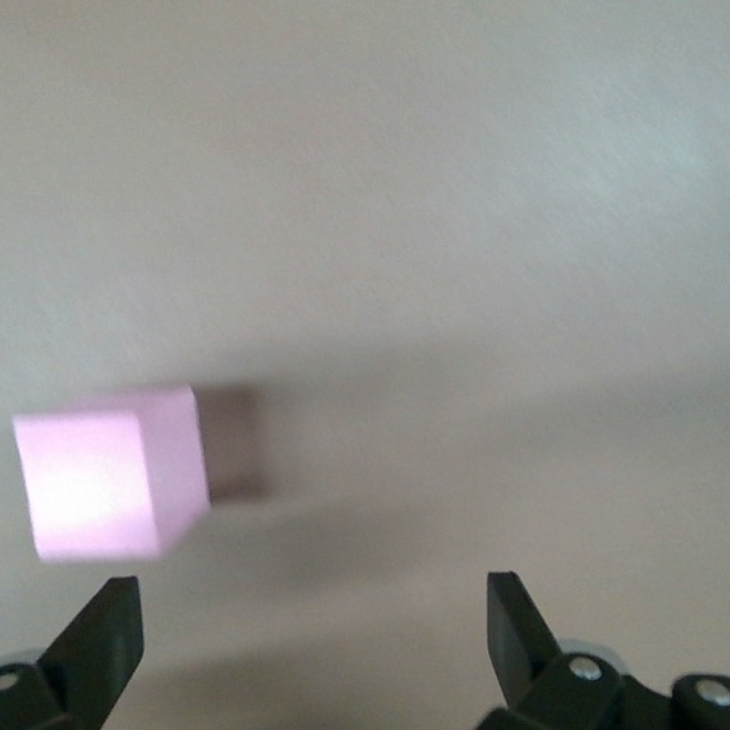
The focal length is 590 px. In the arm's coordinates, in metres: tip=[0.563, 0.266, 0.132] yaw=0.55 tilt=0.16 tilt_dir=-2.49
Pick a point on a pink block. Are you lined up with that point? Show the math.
Pink block: at (113, 464)
Spot straight below the gripper: (373, 449)
Error right in the image ≈ -0.101 m
Error up in the image ≈ 0.009 m (measured parallel to the ground, though from here the point appears below the landing spot)
Image right, in the arm's axes = (cos(yaw), sin(yaw)) = (cos(0.55), sin(0.55)) = (0.853, 0.523)
Image up, in the arm's axes = (-sin(yaw), cos(yaw)) = (-0.523, 0.853)
Move = error right · image right + error up · image up = -0.101 · (0.853, 0.523) + 0.009 · (-0.523, 0.853) = (-0.091, -0.045) m
Goal = tip + move = (0.563, 0.266) + (-0.091, -0.045) = (0.472, 0.221) m
Length of the move = √((-0.091)² + (-0.045)²) = 0.102 m
Lined up (within 0.02 m)? 0.102 ≥ 0.02, so no
